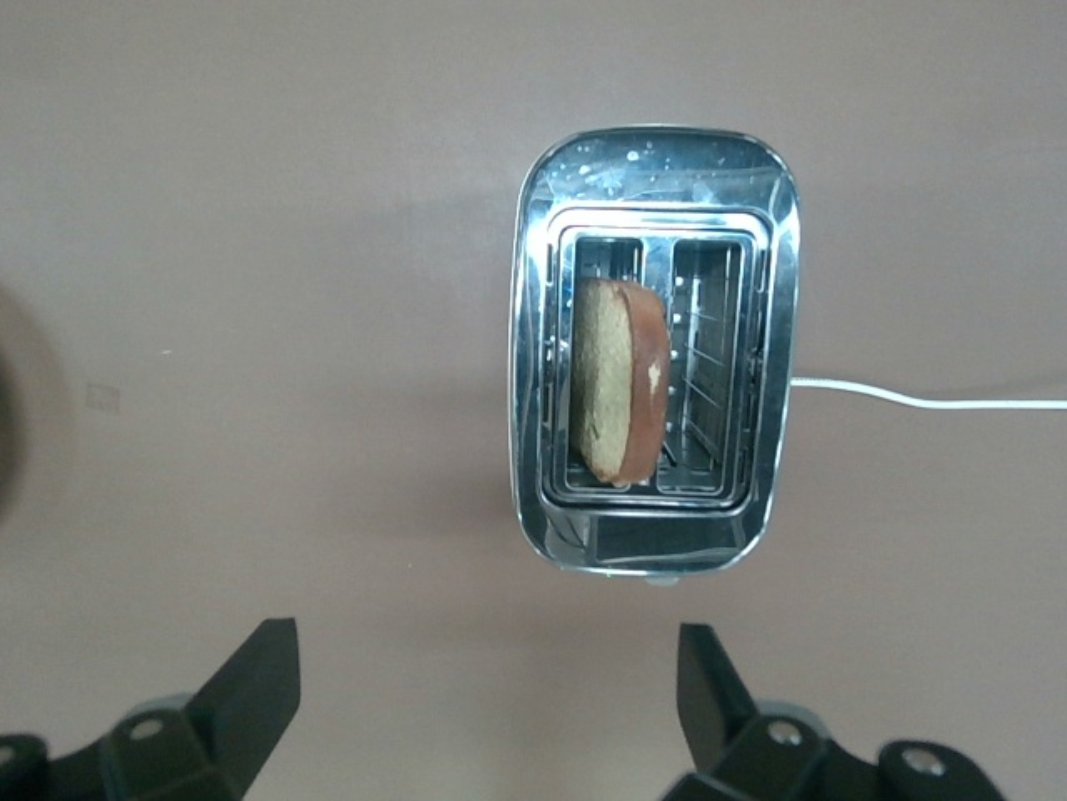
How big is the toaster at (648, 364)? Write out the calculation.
Physical span ≈ 24.5 cm
Edge pixels: (633, 573), (666, 127)
Span in the image = √((666 - 633)² + (573 - 127)²) = 447 px
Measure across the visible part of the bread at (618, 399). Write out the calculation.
Physical span ≈ 10.2 cm
Edge pixels: (616, 484), (622, 281)
Span in the image = √((622 - 616)² + (484 - 281)²) = 203 px
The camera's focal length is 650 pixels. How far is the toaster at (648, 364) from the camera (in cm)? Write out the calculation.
Depth = focal length · physical span / span in the image = 650 · 24.5 / 447 = 35.6 cm
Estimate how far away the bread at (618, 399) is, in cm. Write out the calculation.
Depth = focal length · physical span / span in the image = 650 · 10.2 / 203 = 32.7 cm
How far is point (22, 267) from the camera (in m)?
0.54
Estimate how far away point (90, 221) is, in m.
0.53
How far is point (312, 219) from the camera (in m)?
0.52
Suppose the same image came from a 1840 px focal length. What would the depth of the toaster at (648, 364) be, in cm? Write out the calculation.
Depth = focal length · physical span / span in the image = 1840 · 24.5 / 447 = 100.9 cm
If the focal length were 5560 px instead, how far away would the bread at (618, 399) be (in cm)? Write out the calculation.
Depth = focal length · physical span / span in the image = 5560 · 10.2 / 203 = 279.4 cm
